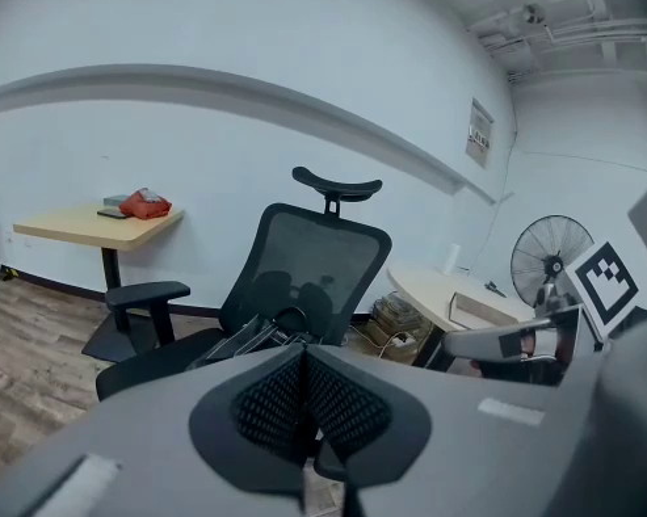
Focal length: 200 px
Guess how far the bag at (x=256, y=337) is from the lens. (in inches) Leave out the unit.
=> 19.7
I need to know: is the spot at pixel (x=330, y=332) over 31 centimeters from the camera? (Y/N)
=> Y
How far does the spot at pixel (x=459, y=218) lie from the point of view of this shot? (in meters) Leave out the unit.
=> 1.638
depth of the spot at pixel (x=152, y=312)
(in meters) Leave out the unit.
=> 0.417
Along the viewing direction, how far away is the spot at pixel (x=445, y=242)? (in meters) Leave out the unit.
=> 1.747
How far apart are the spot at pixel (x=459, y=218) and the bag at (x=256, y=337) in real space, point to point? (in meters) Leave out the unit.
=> 1.920
